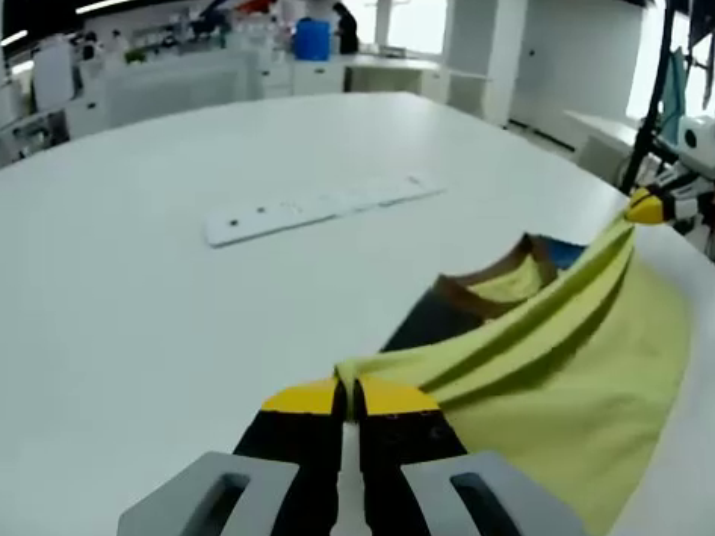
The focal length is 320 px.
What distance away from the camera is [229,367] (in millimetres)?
181

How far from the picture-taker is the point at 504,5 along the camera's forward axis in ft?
8.357

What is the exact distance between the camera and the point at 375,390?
101 mm

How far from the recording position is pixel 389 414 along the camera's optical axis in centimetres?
8.6

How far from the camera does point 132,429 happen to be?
134 mm

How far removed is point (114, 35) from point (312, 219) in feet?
21.707

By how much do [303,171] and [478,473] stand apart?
0.394m

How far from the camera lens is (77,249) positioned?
0.776 ft

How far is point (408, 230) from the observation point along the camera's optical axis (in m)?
0.316

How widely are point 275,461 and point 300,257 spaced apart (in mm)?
213

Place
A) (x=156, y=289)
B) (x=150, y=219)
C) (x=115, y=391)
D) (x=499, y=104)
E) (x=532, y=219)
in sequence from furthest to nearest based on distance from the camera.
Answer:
(x=499, y=104)
(x=532, y=219)
(x=150, y=219)
(x=156, y=289)
(x=115, y=391)

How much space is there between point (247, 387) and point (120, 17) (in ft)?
22.318

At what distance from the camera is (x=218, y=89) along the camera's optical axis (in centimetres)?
70.8

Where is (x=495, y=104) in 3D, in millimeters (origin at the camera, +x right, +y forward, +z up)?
(1783, 3446, 2044)

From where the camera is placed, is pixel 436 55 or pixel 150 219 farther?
pixel 436 55

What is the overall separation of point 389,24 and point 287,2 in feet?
6.211

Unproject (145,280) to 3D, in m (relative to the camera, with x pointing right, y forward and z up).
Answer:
(-0.175, 0.225, -0.013)

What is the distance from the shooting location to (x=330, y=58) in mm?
2392

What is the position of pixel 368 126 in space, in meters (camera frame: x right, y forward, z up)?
(0.022, 0.585, 0.277)

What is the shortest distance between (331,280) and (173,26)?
6.492 meters

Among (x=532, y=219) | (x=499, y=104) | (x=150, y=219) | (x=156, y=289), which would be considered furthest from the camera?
(x=499, y=104)

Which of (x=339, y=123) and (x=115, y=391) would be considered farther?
(x=339, y=123)

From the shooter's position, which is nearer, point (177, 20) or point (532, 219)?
point (532, 219)
